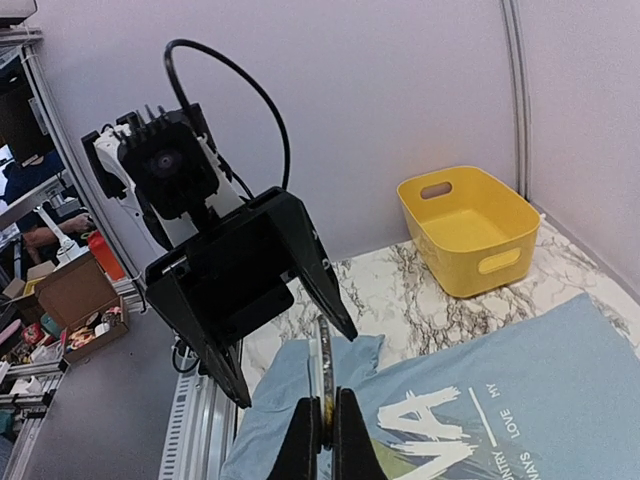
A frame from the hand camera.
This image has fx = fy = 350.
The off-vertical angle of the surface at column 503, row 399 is 90 degrees.
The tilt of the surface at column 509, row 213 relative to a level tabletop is 86 degrees.
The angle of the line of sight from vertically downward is 59 degrees.
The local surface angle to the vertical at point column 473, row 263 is 10 degrees.
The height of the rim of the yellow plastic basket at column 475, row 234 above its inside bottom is 110 millimeters.
